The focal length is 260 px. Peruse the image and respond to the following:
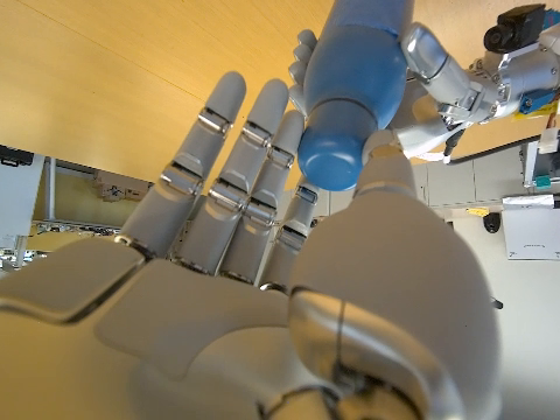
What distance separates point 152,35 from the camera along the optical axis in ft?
1.792

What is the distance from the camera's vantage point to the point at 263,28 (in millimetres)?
532

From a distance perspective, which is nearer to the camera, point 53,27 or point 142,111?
point 53,27

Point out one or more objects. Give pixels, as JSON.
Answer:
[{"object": "cap", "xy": [328, 158]}]

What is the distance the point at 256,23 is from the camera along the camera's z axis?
1.710 feet

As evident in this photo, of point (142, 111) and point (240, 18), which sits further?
point (142, 111)

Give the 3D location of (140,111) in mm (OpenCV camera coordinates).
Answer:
(-443, -288, 819)

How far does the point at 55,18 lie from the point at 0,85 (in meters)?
0.418

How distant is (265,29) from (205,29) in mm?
122

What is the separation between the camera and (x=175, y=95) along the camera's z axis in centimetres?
74.4

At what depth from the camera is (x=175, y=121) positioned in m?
0.884

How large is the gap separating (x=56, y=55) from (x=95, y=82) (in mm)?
93

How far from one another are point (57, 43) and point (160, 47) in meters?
0.222

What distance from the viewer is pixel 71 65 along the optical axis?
633 millimetres

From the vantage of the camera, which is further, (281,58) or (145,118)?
(145,118)

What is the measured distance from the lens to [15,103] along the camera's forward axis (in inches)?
31.95

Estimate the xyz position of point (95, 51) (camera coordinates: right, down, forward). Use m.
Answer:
(-0.416, -0.327, 0.581)

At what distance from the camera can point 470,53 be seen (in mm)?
596
